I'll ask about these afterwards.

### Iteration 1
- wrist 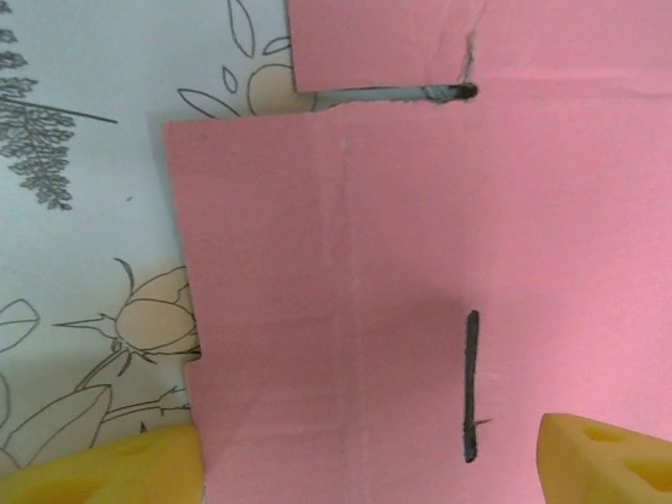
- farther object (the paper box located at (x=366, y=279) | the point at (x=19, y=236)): paper box located at (x=366, y=279)
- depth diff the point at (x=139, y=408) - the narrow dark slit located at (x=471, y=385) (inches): -1.0
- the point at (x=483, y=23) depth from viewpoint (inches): 3.8
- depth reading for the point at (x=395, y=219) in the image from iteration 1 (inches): 3.8
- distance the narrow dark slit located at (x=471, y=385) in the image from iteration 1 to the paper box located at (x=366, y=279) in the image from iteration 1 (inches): 1.7

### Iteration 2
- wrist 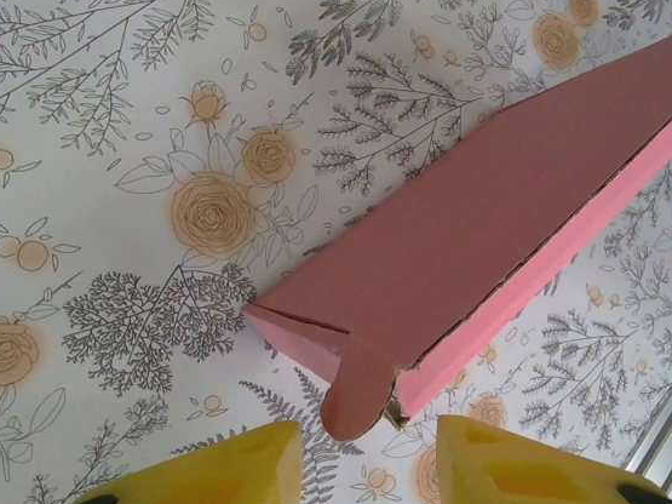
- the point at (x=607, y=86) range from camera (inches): 7.5
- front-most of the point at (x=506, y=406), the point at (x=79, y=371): point at (x=79, y=371)
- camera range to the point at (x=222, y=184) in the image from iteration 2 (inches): 9.3
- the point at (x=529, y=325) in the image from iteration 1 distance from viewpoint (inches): 4.6
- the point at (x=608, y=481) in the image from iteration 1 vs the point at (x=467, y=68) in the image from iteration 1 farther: point at (x=467, y=68) in the image from iteration 1
